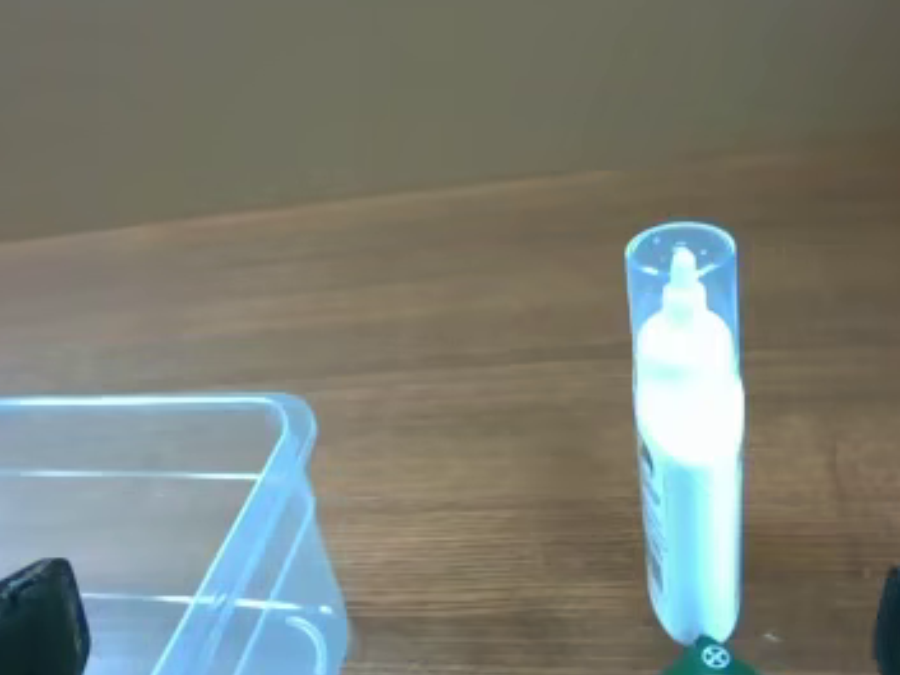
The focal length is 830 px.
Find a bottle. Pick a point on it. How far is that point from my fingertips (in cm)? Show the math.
Where the fingertips would meet: pixel (500, 603), depth ≈ 9.5 cm
Bottle: pixel (682, 253), depth ≈ 21.4 cm
Ahead = object depth - fingertip depth = 21.4 - 9.5 = 11.9 cm
Right of the fingertips ≈ 4.7 cm
Down from the fingertips ≈ -4.7 cm
Distance = sqrt(ahead^2 + right^2 + down^2) = sqrt(11.9^2 + 4.7^2 + (-4.7)^2) = 13.6 cm
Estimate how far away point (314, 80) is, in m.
0.585
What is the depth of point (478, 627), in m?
0.294
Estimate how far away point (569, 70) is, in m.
0.567
